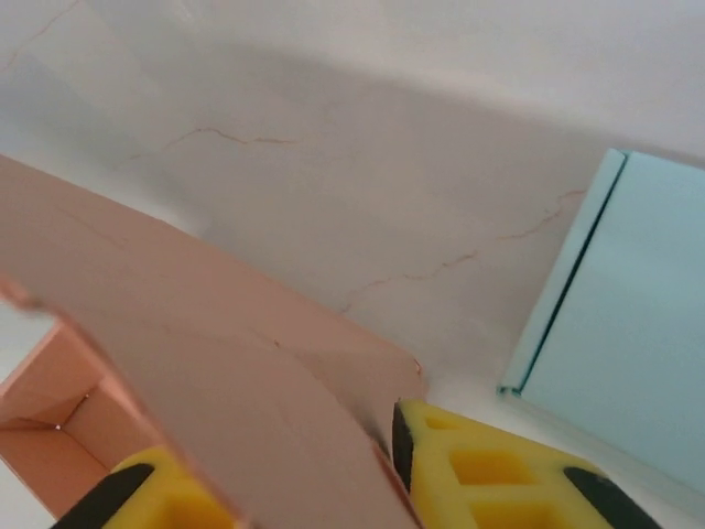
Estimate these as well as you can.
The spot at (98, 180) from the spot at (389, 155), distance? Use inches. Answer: 7.7
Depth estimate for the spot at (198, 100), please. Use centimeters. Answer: 28.7
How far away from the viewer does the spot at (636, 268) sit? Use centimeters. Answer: 14.4
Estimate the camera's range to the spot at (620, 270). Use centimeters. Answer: 14.6
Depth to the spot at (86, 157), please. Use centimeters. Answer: 29.7
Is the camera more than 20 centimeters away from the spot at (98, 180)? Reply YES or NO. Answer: YES
